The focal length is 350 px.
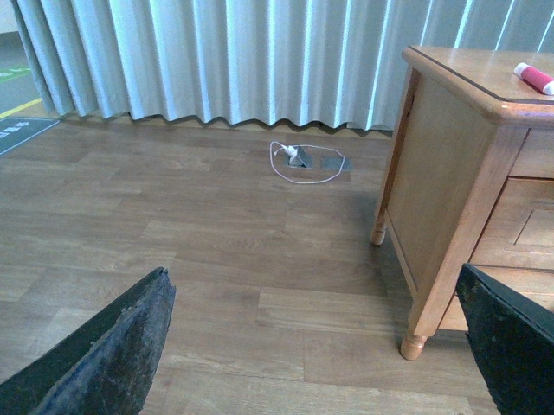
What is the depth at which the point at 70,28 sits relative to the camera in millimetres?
1601

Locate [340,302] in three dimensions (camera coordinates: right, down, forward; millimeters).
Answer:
(153, 215, 828)

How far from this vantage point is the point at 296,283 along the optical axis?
2.886 ft

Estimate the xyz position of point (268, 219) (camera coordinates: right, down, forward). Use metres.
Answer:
(-0.027, 0.021, 1.122)

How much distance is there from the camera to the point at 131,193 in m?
1.235

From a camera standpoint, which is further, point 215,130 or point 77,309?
point 215,130

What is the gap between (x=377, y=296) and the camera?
2.780ft

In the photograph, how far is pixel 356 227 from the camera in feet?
3.586

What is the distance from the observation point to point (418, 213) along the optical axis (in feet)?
2.294

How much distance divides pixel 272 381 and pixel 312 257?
0.388 meters

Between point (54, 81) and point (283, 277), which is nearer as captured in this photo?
point (283, 277)

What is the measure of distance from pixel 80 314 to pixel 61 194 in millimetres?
608

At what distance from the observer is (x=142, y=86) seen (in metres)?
1.767

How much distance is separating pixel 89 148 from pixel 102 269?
0.882 m

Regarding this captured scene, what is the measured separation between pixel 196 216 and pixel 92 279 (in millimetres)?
360

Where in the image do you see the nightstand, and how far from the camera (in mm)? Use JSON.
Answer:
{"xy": [450, 173], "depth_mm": 560}

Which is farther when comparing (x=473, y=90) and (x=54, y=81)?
(x=54, y=81)

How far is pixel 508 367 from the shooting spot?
7.9 cm

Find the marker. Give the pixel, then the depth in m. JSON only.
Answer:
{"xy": [534, 78], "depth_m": 0.441}
